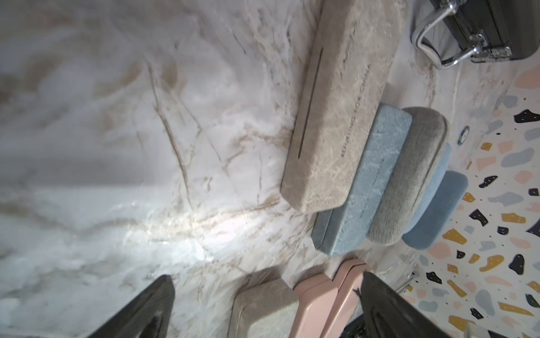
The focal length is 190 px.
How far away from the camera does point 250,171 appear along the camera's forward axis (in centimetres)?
15.6

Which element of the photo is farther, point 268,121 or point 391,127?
point 391,127

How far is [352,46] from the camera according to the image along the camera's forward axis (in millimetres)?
124

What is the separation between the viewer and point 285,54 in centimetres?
13.7

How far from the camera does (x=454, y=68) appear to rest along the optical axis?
0.284 m

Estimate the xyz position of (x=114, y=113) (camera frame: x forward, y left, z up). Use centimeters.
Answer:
(9.9, 7.9, 3.1)

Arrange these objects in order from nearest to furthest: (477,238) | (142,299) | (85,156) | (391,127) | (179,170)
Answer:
1. (142,299)
2. (85,156)
3. (179,170)
4. (391,127)
5. (477,238)

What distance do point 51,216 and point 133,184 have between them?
0.039m

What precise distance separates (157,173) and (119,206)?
0.027m

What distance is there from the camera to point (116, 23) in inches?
3.47

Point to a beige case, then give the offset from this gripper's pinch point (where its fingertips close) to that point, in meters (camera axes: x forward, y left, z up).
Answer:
(336, 116), offset (0.043, -0.051, 0.091)

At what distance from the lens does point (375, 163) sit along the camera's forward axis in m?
0.192

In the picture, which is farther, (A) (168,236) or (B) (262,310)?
(B) (262,310)

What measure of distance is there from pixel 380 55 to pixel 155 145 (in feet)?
0.549

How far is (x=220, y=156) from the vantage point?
13.8cm

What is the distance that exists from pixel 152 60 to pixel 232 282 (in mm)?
185

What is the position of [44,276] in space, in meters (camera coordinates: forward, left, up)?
(0.107, 0.126, -0.053)

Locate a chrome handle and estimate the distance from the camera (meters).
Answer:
(432, 37), 0.225 meters

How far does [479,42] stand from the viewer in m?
0.226
